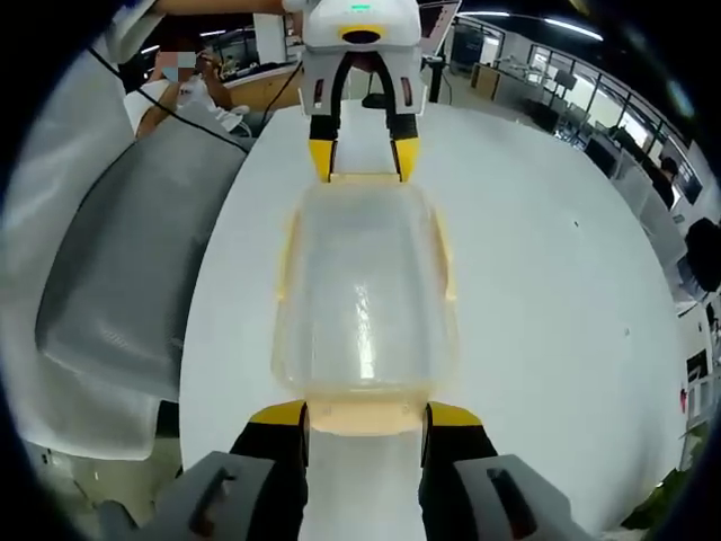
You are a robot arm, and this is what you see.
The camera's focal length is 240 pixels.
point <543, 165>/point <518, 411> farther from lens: point <543, 165>
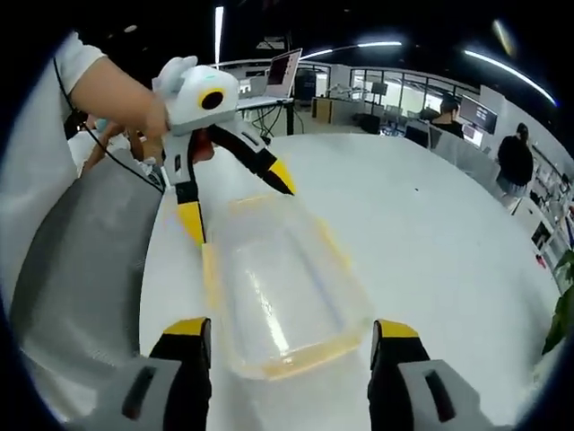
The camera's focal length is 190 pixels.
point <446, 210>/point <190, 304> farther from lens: point <446, 210>
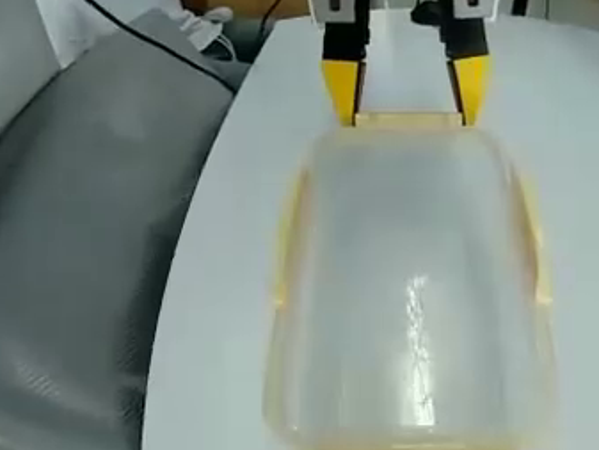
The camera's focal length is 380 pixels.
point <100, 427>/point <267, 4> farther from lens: point <267, 4>
